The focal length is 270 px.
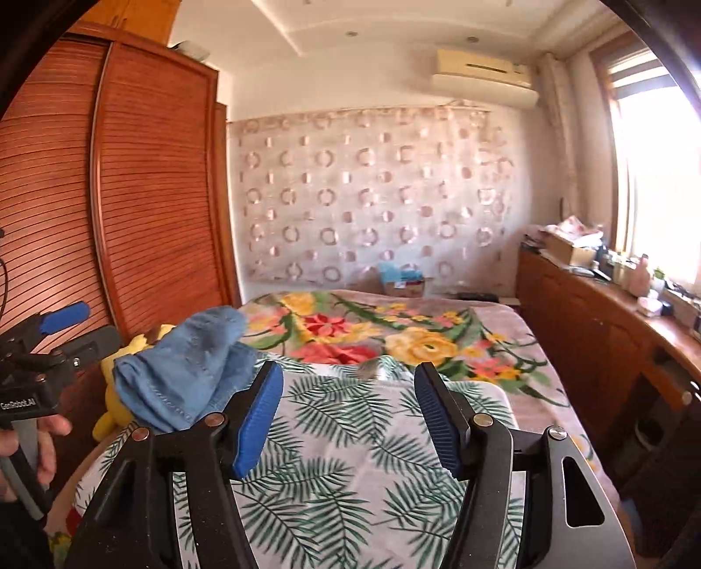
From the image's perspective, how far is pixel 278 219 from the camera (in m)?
2.159

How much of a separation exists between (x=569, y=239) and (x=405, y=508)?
1833 millimetres

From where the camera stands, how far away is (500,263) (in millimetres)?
2009

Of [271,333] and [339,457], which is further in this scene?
[271,333]

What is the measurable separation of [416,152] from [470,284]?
1.144m

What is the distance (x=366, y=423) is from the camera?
0.484 meters

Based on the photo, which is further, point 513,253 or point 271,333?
point 513,253

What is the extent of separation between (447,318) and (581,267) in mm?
1022

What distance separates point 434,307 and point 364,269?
0.818 m

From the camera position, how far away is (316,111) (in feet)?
5.828

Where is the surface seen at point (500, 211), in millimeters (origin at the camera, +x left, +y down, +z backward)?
(-1209, -701, -1861)

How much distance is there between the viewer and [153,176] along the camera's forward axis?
2.553 ft

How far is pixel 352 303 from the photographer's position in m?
1.596

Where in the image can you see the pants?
[184, 377]

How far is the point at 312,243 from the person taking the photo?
7.205 ft

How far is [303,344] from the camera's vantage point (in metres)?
1.174

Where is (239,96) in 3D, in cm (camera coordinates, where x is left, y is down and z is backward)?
(96.8, -179.6, -179.2)

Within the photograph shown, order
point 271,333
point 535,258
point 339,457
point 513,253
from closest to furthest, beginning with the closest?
point 339,457
point 271,333
point 535,258
point 513,253
